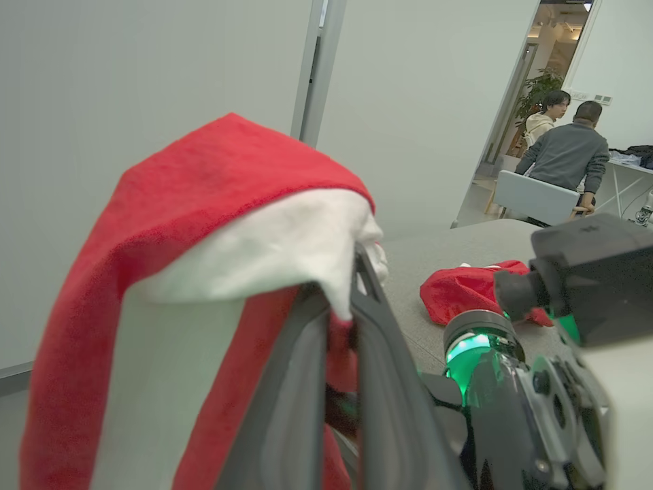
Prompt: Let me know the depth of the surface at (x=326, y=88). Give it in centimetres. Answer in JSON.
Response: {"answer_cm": 75.9}

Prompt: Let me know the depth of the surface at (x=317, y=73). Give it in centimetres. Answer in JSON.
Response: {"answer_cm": 73.0}

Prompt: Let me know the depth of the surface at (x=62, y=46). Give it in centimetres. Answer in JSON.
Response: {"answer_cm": 43.0}

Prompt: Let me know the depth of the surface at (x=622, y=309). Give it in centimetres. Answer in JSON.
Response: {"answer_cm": 9.0}

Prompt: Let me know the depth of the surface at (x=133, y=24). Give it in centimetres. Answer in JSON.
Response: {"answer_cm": 47.0}

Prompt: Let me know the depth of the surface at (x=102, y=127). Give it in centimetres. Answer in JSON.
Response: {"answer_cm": 50.6}

